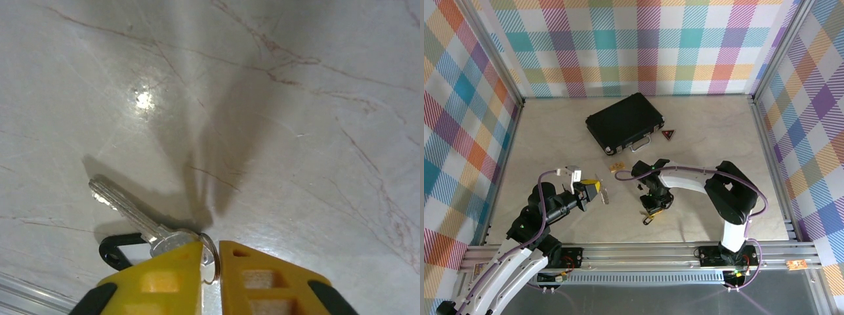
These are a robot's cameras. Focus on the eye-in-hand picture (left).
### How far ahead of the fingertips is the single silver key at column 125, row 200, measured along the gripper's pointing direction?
8 millimeters

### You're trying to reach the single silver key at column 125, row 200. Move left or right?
left

